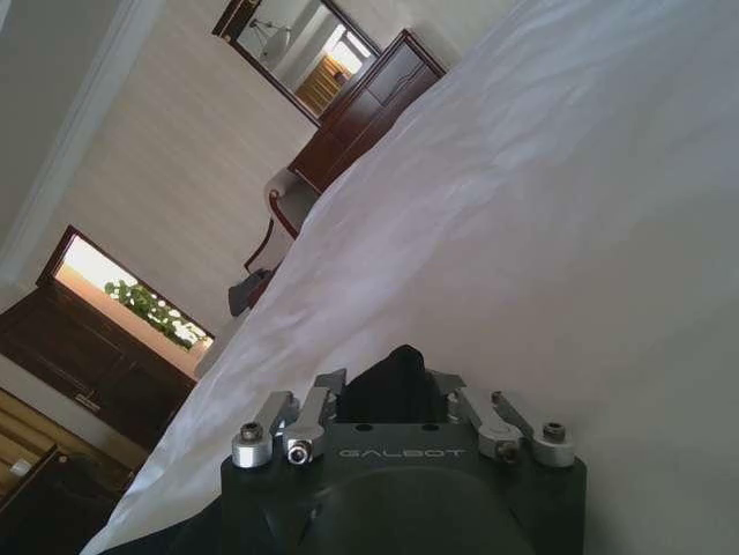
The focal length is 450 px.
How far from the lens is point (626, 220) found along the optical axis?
0.589 ft

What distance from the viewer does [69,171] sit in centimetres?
387.3

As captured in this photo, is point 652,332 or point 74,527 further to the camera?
point 74,527

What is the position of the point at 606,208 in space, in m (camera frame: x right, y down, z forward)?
(0.106, -0.032, 0.197)

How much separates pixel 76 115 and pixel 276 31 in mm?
1786

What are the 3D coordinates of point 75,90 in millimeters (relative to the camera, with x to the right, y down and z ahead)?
(-2185, -1452, 3401)

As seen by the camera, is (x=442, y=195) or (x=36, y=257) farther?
(x=36, y=257)

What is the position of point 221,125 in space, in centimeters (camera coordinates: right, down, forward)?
(-111.7, -122.7, 353.0)

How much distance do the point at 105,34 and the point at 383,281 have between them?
379.3cm

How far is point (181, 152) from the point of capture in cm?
368.5

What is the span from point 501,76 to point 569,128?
28.0 centimetres

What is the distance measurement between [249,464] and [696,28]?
31.3 cm

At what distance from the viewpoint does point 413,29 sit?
3.019m

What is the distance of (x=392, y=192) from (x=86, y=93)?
3839mm

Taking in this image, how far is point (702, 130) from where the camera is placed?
0.178 meters

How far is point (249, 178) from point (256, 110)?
547 mm

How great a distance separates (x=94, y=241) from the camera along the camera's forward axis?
422.9cm

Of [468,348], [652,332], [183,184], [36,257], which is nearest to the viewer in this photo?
[652,332]

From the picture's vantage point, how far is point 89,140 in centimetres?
372.0

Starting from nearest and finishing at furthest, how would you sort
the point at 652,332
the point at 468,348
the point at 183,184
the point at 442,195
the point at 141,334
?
the point at 652,332
the point at 468,348
the point at 442,195
the point at 183,184
the point at 141,334

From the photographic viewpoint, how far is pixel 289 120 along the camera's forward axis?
343.4 cm

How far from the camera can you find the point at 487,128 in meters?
0.450

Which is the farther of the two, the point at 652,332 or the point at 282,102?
the point at 282,102
